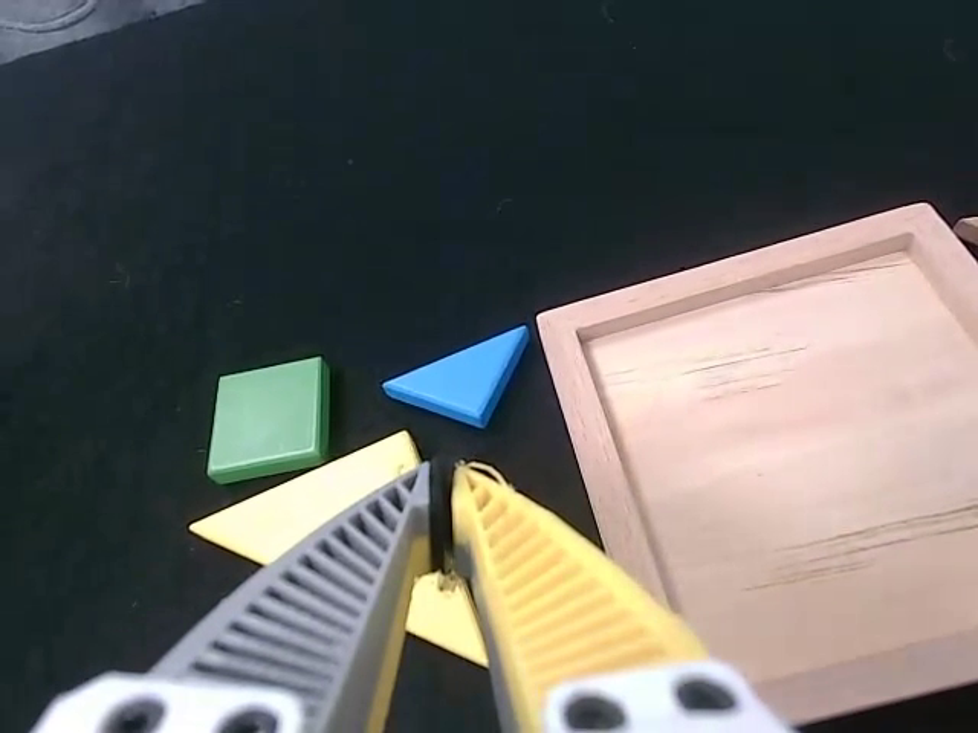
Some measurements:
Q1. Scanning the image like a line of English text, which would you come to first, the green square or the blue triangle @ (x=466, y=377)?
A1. the green square

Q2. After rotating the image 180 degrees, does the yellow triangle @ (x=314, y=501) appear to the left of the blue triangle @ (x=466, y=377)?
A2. no

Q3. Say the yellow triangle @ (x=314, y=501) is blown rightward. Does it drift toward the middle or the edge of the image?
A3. the middle

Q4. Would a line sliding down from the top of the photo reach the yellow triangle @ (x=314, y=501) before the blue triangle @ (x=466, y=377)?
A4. no

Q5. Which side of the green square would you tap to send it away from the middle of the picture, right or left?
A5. right

